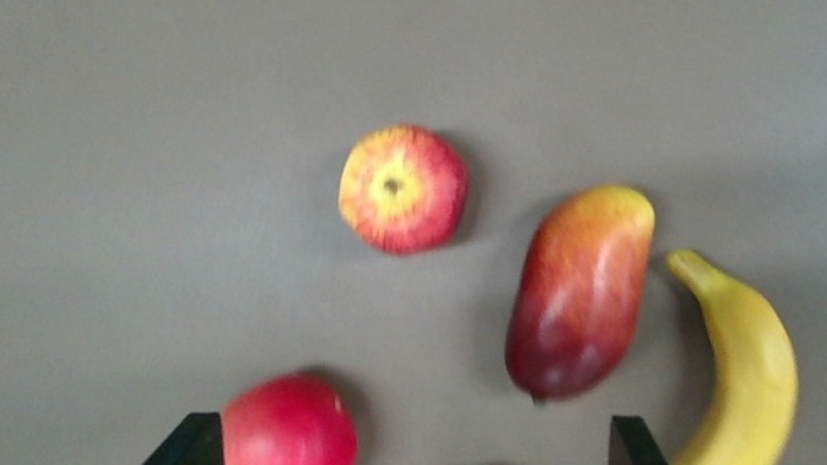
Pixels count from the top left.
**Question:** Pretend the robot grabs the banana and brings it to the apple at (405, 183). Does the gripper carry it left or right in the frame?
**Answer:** left

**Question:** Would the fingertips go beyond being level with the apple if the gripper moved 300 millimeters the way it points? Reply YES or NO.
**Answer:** YES.

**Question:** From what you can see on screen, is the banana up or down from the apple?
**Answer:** down

